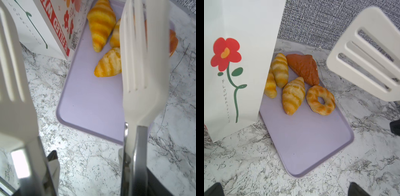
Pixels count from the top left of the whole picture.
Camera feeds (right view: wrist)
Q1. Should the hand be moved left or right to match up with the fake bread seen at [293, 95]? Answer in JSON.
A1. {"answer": "right"}

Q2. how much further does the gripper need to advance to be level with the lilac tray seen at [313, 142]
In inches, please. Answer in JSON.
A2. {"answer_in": 9.4}

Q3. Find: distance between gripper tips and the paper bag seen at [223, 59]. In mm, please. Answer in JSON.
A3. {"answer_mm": 138}

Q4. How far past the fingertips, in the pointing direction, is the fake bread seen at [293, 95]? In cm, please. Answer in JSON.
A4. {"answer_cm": 29.3}

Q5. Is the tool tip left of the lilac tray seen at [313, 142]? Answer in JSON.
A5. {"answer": true}

